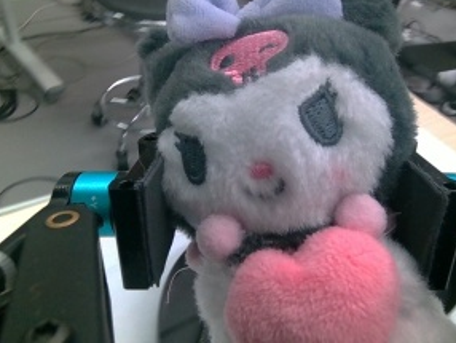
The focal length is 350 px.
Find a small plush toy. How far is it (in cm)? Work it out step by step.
Pixel: (273, 83)
Edges: (163, 184), (414, 134)
Span in the image = √((414 − 163)² + (184 − 134)²) = 256 px
Real span ≈ 6.5 cm
Distance = focal length × real span ÷ span in the image = 350 × 6.5 ÷ 256 = 8.9 cm
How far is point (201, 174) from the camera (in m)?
0.084
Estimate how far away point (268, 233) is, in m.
0.082
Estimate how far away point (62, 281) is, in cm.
5.5
